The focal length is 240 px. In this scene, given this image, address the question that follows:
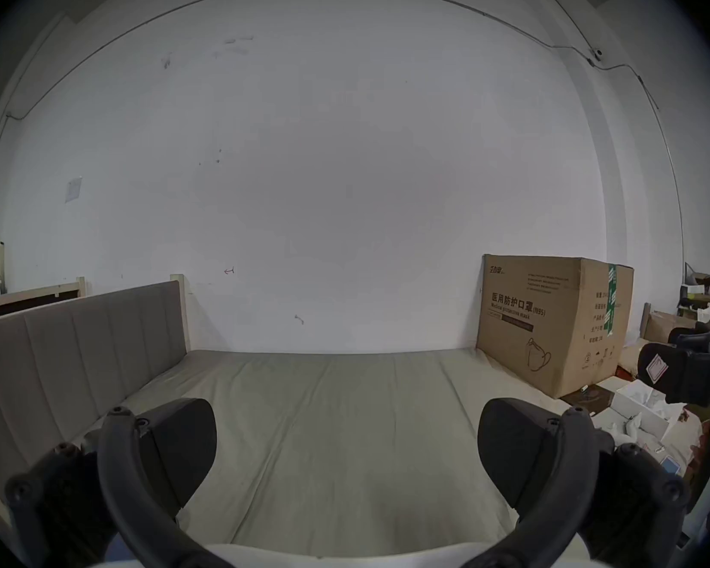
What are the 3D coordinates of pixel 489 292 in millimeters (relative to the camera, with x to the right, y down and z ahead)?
(685, 41, 1130)

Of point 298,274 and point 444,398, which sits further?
point 298,274

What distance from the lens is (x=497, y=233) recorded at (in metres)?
1.160

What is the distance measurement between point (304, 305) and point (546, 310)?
1015 millimetres

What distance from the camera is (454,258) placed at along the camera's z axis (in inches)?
45.20

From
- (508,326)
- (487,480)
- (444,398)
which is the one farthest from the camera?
(508,326)

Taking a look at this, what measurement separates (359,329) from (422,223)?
581 millimetres

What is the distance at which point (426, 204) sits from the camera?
1101 mm

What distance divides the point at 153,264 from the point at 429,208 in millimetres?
1425

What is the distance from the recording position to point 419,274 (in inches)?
44.70

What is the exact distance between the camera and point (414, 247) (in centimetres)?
111.8

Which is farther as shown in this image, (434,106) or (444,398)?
(434,106)

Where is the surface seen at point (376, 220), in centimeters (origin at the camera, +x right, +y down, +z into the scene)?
(9.9, -28.7, 108.5)

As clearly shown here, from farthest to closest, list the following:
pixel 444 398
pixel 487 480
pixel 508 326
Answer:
pixel 508 326 > pixel 444 398 > pixel 487 480

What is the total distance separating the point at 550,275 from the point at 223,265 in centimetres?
137.0

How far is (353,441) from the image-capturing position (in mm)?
520

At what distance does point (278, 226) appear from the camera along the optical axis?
1.040m

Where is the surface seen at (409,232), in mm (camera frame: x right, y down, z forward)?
(254, -241, 1107)

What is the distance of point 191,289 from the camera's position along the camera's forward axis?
102.0 cm

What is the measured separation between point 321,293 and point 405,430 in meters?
0.695

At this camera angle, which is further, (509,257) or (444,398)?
(509,257)

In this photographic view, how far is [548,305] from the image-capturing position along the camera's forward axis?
72.3cm

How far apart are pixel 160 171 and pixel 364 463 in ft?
4.987
